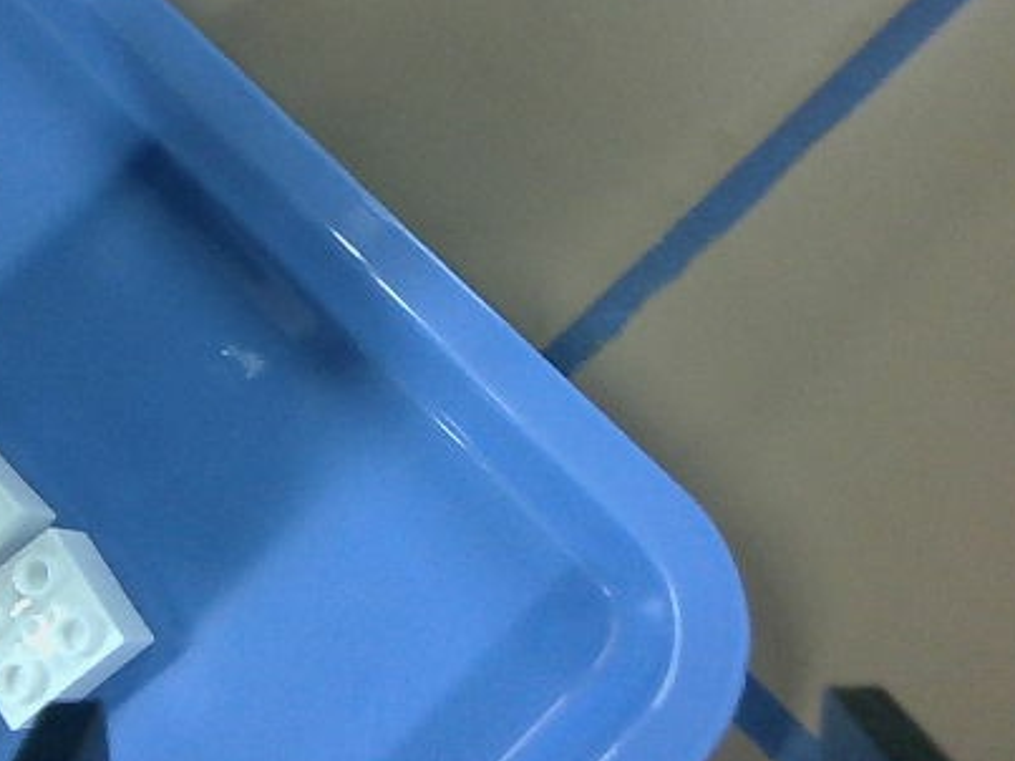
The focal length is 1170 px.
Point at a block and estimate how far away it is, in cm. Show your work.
Position in the image: (49, 626)
Edges: (6, 565), (88, 692)
Size in pixels = √((88 − 6)² + (692 − 565)²) = 151 px
Actual size ≈ 3.4 cm
Depth = focal length × actual size / size in pixels = 1170 × 3.4 / 151 = 26.3 cm
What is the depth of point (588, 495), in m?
0.240
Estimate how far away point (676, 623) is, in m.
0.228
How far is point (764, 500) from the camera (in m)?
0.260
